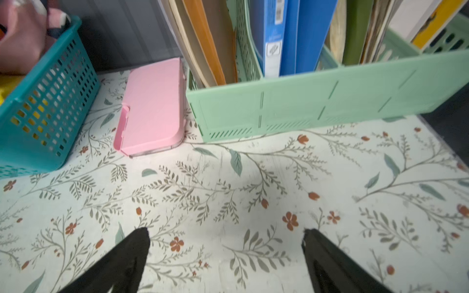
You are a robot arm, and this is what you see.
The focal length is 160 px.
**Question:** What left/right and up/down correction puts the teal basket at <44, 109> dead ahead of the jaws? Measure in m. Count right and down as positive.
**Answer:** -0.239, -0.030

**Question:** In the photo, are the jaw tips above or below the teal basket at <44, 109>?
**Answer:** below

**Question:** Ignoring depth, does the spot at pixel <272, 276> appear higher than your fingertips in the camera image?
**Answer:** no

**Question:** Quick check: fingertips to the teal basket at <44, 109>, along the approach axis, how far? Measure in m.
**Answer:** 0.144

